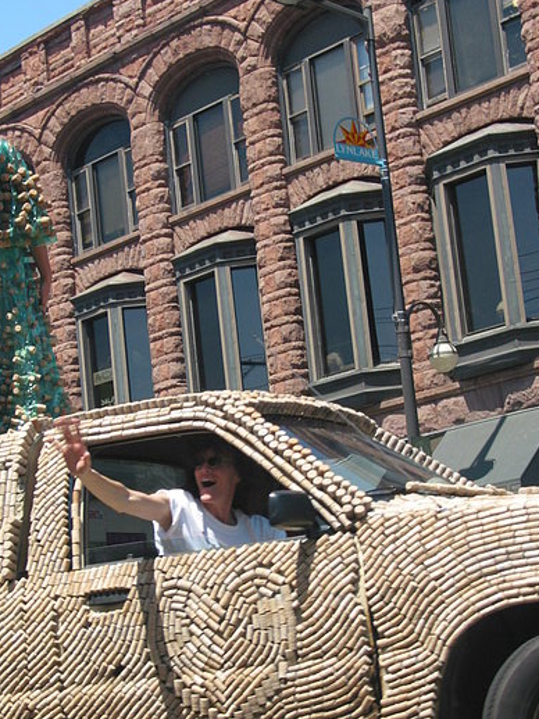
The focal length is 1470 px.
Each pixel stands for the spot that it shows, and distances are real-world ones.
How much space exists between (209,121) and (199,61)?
42.4 inches

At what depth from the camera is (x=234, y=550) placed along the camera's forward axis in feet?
18.9

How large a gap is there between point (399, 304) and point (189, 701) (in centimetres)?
1372

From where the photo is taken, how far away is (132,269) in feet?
90.1

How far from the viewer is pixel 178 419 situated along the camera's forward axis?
621 centimetres

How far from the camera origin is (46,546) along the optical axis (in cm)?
625

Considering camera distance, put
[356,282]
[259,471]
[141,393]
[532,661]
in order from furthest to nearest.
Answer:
[141,393], [356,282], [259,471], [532,661]

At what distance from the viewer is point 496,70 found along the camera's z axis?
875 inches

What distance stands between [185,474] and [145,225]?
69.1 feet

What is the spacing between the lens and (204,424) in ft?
20.1

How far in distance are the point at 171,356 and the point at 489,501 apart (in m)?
21.1

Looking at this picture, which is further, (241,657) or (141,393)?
(141,393)

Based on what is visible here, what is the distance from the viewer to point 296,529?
18.1 ft

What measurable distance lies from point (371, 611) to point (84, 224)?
24.0 m

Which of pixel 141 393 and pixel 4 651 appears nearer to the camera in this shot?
pixel 4 651

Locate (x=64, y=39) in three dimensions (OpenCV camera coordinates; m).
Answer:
(-4.01, -6.25, 28.95)

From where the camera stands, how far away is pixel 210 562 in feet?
18.9

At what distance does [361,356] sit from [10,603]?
1716 cm

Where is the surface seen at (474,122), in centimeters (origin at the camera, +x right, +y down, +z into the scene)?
(306, -353, 2222)

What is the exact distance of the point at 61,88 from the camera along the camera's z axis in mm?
28621

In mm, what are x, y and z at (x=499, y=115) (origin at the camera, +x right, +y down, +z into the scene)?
(3374, -3575, 21874)

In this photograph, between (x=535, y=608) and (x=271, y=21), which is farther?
(x=271, y=21)

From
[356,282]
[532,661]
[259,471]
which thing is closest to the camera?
[532,661]
